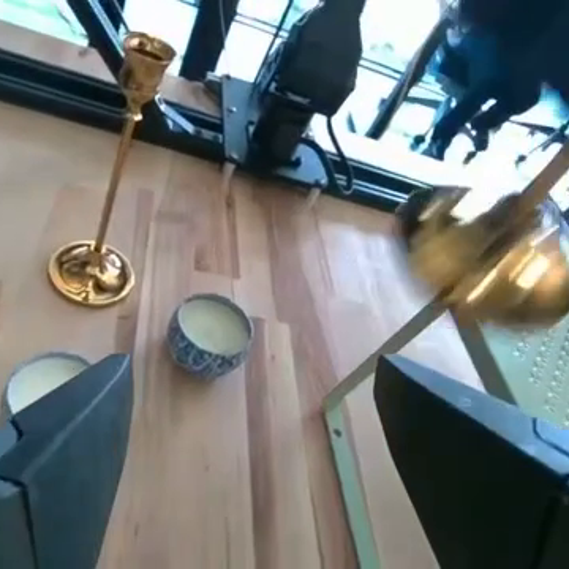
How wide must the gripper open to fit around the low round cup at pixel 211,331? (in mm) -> About 60 mm across.
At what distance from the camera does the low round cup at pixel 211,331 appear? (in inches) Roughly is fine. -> It's roughly 15 in from the lens.
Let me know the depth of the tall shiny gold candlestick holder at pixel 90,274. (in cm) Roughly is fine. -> 40 cm or so.
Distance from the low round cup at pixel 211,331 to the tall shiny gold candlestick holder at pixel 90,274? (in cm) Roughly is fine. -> Best guess: 10 cm.
